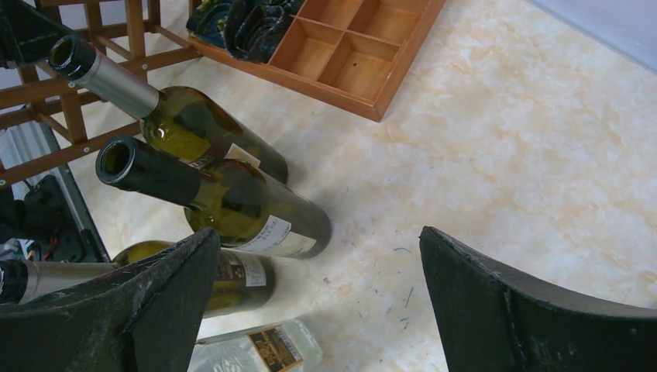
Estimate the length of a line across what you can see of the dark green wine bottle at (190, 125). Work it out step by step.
True size: about 28.5 cm
Endpoints: (49, 58), (288, 173)
Size in the image = sqrt((288 - 49)^2 + (173 - 58)^2) = 265 px
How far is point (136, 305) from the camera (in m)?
0.08
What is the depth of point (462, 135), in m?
0.42
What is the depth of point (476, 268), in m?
0.10
